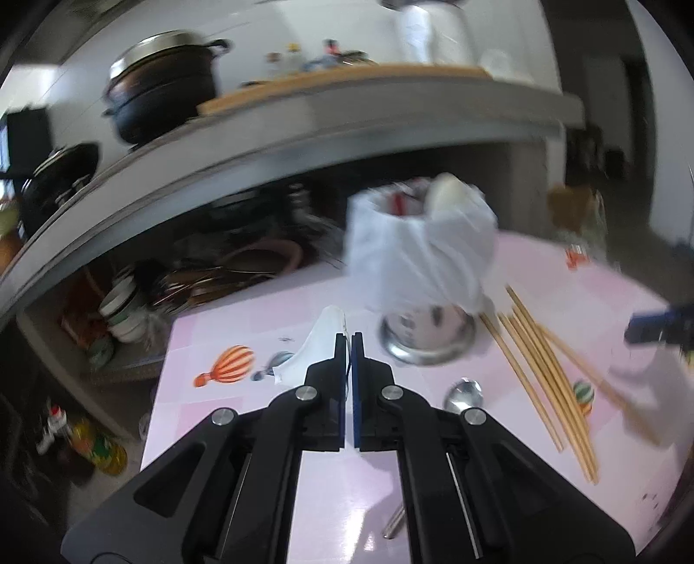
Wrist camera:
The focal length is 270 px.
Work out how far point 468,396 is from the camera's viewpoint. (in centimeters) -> 22.1 centimeters
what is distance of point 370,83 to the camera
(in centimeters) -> 27.5 centimeters
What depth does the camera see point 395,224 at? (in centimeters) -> 19.8 centimeters
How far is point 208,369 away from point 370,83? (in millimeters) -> 436 millimeters
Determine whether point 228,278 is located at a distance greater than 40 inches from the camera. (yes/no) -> no
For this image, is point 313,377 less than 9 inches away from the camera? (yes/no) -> yes
